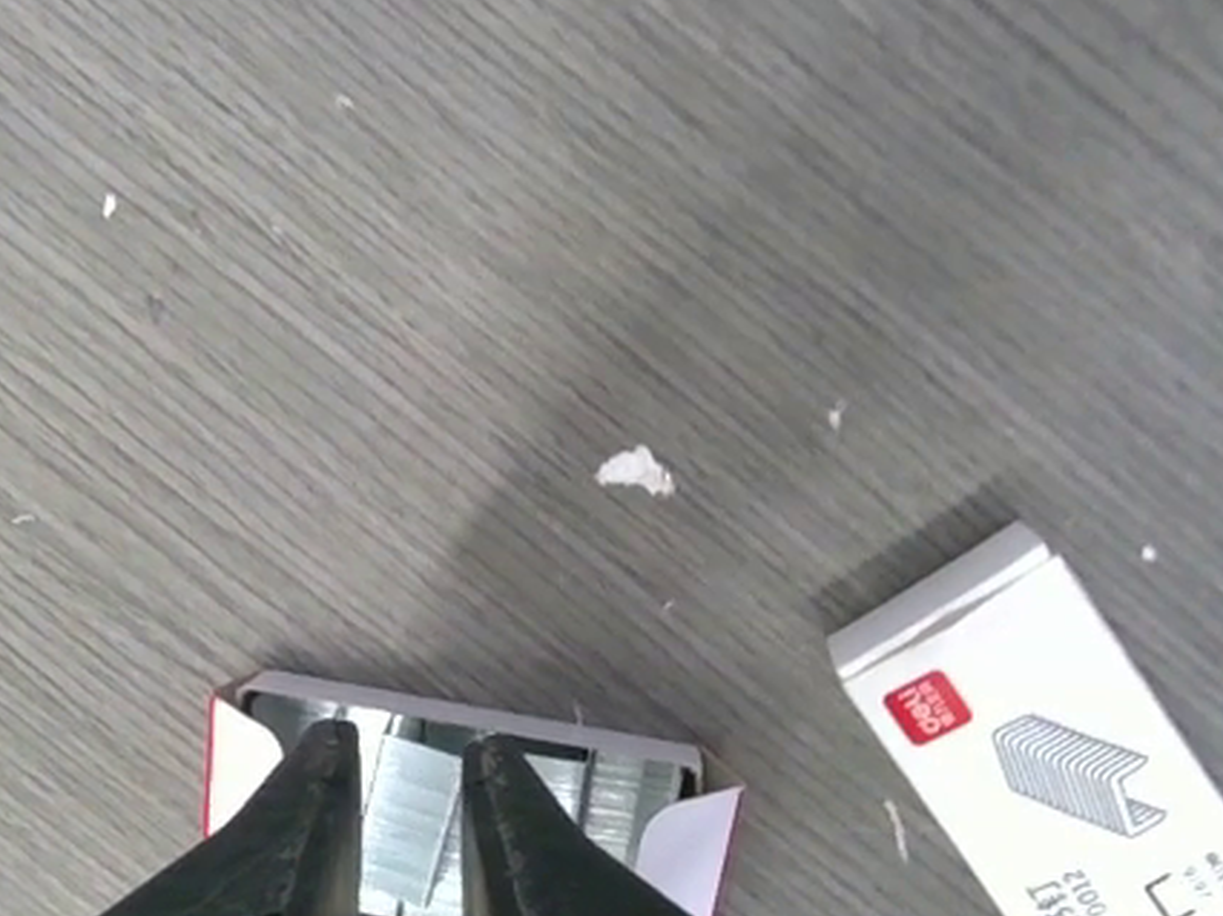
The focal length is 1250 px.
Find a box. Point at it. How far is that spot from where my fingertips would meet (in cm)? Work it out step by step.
Where the fingertips would meet: pixel (404, 763), depth ≈ 14.9 cm
Box: pixel (1006, 704), depth ≈ 15.5 cm
Ahead = object depth - fingertip depth = 15.5 - 14.9 = 0.6 cm
Right of the fingertips ≈ 7.5 cm
Down from the fingertips ≈ -0.6 cm
Distance = √(ahead² + right² + down²) = √(0.6² + 7.5² + (-0.6)²) = 7.5 cm
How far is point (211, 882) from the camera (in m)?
0.097
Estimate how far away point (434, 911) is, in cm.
18.7
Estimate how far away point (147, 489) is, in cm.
18.7
